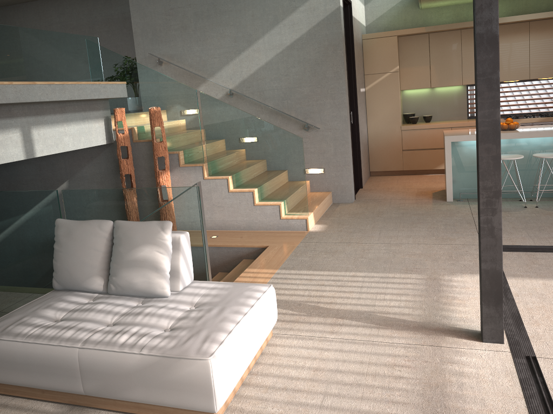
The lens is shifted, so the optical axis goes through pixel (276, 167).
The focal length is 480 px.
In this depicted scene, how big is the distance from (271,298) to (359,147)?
195 inches

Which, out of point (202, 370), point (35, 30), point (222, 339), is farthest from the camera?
point (35, 30)

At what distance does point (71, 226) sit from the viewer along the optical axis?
3359 mm

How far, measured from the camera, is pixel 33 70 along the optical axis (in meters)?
4.97

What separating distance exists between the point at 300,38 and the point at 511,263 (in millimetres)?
4069

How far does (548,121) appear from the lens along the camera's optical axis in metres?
7.78

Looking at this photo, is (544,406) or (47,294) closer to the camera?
(544,406)

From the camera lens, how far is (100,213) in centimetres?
407

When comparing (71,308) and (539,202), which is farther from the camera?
(539,202)

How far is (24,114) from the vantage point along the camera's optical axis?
4.93 meters

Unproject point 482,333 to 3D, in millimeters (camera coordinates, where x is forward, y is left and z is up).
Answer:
(2968, -1281, -1040)

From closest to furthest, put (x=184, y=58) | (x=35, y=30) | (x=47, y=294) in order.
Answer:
(x=47, y=294)
(x=35, y=30)
(x=184, y=58)

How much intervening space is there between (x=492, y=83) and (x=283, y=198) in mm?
3417

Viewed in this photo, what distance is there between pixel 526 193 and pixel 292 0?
4.12 meters

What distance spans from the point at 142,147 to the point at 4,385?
146 inches

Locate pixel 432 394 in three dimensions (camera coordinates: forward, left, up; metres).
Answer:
(2.52, -0.82, -1.20)

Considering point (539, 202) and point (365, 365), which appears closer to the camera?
point (365, 365)

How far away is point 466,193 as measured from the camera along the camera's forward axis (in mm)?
6442

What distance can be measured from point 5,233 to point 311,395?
131 inches

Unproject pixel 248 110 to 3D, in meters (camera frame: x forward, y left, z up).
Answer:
(7.17, 0.43, 0.86)

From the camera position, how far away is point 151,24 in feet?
24.4

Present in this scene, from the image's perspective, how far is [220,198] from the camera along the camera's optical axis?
5.98 meters

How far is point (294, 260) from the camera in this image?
4730 millimetres
